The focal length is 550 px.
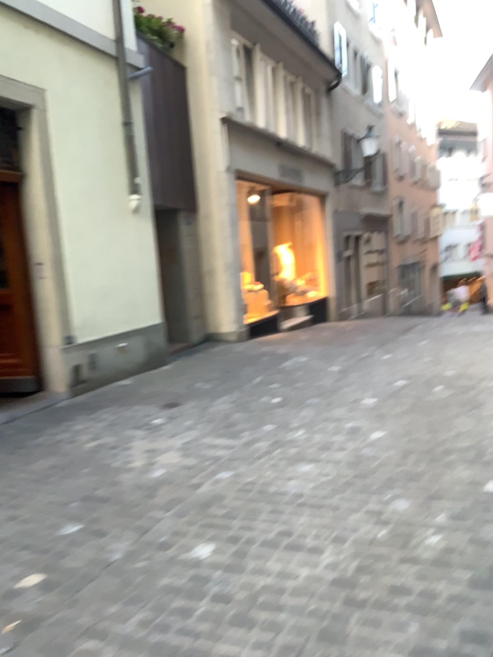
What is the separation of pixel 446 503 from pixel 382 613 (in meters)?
0.99

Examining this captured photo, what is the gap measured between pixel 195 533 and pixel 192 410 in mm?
2286

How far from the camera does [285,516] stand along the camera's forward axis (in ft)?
9.23

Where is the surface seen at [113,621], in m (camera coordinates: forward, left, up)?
(2.09, 0.50, -1.14)

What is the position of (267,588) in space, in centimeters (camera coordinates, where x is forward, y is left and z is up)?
(220, -9, -107)

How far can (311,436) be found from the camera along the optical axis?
4.09 meters

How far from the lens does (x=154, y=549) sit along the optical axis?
2.58m

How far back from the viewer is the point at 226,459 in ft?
12.1

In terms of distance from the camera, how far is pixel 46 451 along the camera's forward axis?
3.94 meters

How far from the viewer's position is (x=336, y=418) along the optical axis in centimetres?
452

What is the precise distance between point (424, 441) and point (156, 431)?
202 centimetres

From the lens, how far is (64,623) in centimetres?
210

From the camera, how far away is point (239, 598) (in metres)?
2.16

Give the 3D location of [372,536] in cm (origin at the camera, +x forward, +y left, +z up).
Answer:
(253, -58, -99)

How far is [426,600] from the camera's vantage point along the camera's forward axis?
205 centimetres

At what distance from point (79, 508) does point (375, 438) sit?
2044 millimetres
